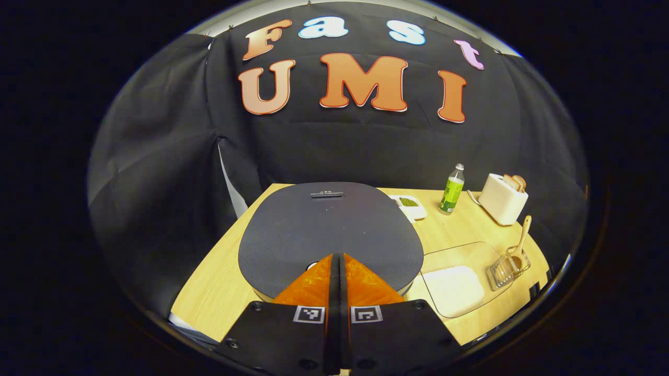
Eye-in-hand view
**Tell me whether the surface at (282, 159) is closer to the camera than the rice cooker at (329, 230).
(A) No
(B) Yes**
(A) No

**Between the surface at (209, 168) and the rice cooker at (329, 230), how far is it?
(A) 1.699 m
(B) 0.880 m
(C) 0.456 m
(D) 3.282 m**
(B) 0.880 m

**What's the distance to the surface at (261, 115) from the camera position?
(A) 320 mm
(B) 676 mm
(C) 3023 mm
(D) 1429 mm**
(B) 676 mm

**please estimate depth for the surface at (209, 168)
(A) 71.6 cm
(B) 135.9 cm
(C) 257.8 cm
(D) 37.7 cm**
(A) 71.6 cm

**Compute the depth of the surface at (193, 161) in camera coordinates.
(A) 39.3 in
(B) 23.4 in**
(B) 23.4 in

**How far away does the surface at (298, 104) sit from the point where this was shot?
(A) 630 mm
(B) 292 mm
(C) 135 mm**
(A) 630 mm

